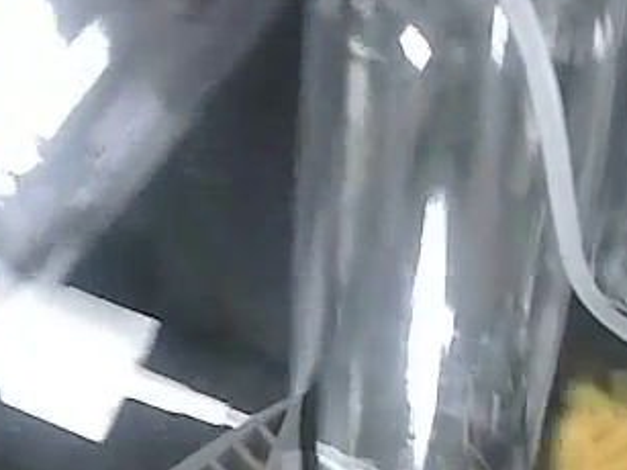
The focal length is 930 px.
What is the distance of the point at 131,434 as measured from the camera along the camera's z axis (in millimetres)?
190

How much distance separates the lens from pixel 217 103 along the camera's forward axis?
0.164 m

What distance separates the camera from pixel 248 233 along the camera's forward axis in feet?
0.570

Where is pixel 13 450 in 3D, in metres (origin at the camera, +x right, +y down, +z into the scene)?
(-0.061, 0.044, 0.194)

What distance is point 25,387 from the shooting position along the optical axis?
183 mm

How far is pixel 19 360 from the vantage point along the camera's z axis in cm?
18.0

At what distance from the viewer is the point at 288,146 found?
0.166 metres

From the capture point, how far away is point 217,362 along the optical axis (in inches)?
7.24

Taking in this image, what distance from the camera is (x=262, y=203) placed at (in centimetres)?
17.1

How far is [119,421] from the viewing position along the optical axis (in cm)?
18.9
